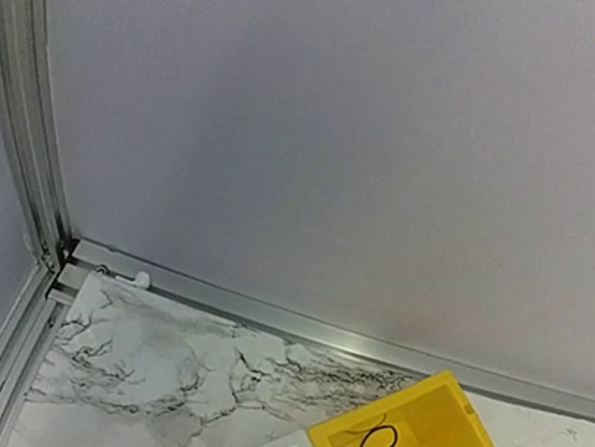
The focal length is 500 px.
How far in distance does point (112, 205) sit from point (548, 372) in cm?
43.2

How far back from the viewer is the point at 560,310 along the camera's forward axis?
35.6 cm

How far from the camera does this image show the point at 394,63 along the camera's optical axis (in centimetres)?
25.5

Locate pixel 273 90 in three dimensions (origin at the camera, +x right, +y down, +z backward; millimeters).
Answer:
(-15, -79, -289)

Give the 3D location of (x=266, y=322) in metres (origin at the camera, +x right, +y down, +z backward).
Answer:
(-0.028, 0.086, -0.428)

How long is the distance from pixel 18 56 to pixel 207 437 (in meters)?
0.304

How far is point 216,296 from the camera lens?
1.438ft

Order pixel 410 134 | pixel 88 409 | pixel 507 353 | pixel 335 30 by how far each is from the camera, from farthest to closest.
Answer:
pixel 507 353 > pixel 88 409 > pixel 410 134 > pixel 335 30

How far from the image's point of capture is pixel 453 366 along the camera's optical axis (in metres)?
0.434

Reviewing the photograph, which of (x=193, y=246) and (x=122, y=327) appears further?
(x=193, y=246)

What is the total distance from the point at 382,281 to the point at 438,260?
0.052 metres

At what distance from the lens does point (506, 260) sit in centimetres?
33.4

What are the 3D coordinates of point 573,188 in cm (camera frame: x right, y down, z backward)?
(17.1, -2.4, -27.6)

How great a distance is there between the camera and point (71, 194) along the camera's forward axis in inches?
16.17

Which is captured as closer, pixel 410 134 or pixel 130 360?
pixel 410 134

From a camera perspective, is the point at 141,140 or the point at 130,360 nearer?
the point at 141,140

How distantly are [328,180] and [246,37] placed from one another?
109 mm

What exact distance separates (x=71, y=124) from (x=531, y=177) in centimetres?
32.6

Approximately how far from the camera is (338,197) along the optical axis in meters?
0.335

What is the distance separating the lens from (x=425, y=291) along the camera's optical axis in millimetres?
381

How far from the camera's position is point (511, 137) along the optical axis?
265mm

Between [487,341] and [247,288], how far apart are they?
21.9 cm

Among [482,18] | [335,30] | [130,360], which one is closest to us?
[482,18]
